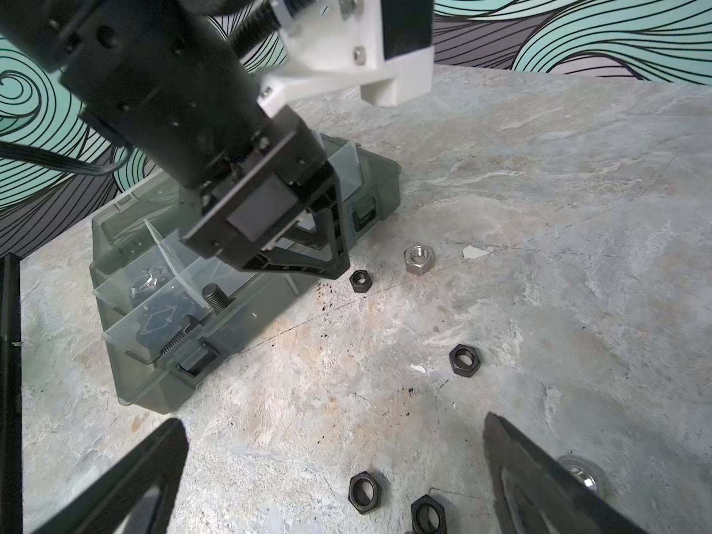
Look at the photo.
In gripper-forward terms, how far away is the grey-green organizer box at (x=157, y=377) from the tips (cm)?
=> 10.1 cm.
Horizontally speaking, is the grey-green organizer box right of the tool tip? Yes or no?
=> No.
How far does the hand have to reach forward to get level with the large silver nut (cm)?
=> 18.4 cm.
left or right of the gripper, the large silver nut?
=> Right.
